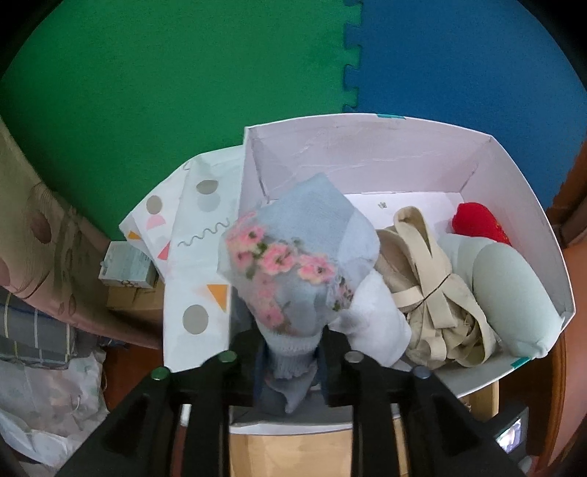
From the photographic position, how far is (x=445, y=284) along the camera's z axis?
0.15 m

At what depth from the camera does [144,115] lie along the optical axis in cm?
27.4

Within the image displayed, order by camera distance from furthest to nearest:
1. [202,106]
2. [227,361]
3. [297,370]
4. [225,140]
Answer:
[225,140]
[202,106]
[297,370]
[227,361]

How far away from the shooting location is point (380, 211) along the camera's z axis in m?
0.26

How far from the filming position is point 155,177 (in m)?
0.39

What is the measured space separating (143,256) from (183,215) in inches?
13.90

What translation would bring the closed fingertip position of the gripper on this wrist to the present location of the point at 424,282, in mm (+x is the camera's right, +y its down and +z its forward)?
(106, -11, 23)

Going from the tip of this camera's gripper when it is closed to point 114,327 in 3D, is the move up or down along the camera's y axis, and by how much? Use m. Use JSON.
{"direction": "down", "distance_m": 0.159}

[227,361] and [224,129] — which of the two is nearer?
[227,361]

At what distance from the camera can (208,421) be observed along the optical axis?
1.81 inches

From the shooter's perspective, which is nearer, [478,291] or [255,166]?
[478,291]

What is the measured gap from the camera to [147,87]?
0.761 feet

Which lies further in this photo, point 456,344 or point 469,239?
point 469,239

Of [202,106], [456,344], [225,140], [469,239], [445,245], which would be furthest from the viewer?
[225,140]

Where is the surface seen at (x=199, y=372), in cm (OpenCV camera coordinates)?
(-3.2, 4.3, 6.8)

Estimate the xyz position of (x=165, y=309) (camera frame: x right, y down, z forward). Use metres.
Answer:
(-0.149, 0.068, 0.235)

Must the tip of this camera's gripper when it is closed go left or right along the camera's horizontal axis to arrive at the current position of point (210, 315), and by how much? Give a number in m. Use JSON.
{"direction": "left", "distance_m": 0.086}

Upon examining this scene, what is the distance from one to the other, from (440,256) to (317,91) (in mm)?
301

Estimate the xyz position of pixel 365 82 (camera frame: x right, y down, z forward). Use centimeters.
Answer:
(12.3, -27.3, 27.1)

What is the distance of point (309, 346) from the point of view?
0.288 feet

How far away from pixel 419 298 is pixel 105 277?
2.292 feet

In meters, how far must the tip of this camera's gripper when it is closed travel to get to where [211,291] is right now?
0.14

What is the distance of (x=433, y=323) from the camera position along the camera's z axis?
0.14 metres

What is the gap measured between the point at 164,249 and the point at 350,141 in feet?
1.07

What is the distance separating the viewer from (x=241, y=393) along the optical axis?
6.4cm

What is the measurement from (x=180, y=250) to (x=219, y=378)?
236 millimetres

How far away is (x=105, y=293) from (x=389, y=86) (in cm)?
84.5
